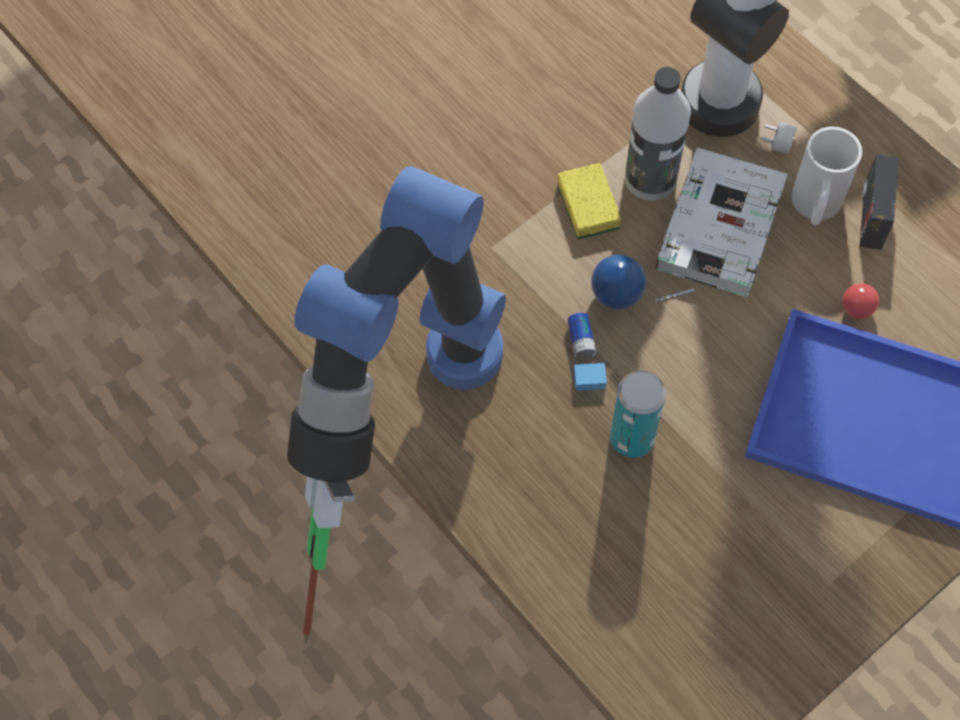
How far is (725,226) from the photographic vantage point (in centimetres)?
184.9

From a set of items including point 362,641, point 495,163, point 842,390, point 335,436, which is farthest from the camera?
point 362,641

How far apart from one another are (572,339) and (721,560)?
1.043 ft

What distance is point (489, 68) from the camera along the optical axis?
6.534 feet

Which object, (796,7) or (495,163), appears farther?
(796,7)

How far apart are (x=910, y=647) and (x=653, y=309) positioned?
107.3 cm

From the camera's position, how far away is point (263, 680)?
2562 millimetres

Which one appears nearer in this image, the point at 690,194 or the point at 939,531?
the point at 939,531

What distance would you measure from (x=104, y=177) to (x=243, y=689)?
1102 millimetres

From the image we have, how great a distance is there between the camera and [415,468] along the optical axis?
5.711 feet

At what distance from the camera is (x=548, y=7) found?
2.035m

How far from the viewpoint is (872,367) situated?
1788 mm

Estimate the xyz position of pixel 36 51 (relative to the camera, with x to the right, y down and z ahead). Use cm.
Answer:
(-60.0, -41.7, 201.2)

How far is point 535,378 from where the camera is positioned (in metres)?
1.790

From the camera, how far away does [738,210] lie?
1.859 metres

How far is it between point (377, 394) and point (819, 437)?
525 mm

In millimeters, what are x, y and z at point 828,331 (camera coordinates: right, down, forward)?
(423, -35, 1808)
